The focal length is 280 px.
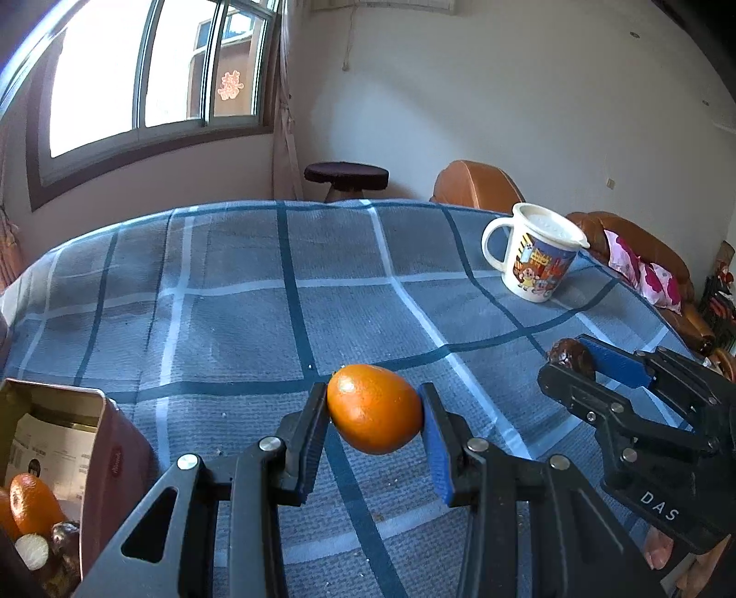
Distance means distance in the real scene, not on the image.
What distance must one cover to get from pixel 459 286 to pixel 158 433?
12.08 inches

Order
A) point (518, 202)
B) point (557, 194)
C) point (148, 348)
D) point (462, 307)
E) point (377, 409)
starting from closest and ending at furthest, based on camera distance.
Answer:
point (377, 409) → point (148, 348) → point (462, 307) → point (518, 202) → point (557, 194)

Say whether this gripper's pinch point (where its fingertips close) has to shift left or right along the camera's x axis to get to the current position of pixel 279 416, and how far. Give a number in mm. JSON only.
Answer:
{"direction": "left", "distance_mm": 54}

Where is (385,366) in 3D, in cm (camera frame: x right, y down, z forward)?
(1.1, 3.5, 19.8)

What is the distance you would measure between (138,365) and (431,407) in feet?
0.681

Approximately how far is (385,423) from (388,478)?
2.50 inches

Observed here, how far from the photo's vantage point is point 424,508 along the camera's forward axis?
0.122m

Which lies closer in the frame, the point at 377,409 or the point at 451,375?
the point at 377,409

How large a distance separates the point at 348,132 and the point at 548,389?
8.194 feet

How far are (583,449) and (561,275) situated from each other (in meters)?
0.205

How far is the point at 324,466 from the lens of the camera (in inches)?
5.37

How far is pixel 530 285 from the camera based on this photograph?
29.4 cm

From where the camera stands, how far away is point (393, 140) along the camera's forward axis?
200.6 centimetres

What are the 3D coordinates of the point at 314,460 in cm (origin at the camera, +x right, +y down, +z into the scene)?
(-1.8, 4.6, 8.1)

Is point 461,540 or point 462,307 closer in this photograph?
point 461,540

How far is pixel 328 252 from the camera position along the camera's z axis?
28.1cm

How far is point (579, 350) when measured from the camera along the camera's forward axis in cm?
12.3

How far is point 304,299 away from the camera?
242 millimetres

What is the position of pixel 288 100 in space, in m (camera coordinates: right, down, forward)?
(-0.657, -1.729, 1.693)

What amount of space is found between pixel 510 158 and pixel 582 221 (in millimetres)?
799

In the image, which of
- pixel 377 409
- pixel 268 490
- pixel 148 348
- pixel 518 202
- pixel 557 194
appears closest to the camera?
pixel 268 490

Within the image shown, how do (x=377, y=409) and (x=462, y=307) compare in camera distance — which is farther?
(x=462, y=307)

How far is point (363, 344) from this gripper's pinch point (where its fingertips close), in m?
0.085

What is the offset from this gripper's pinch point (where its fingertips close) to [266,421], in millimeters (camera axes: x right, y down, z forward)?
(-62, 27, 21)

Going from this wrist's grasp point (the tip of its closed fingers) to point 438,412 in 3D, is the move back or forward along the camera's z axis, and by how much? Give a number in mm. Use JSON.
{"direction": "back", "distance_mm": 36}

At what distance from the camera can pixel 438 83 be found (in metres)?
1.627

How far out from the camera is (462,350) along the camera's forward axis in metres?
0.216
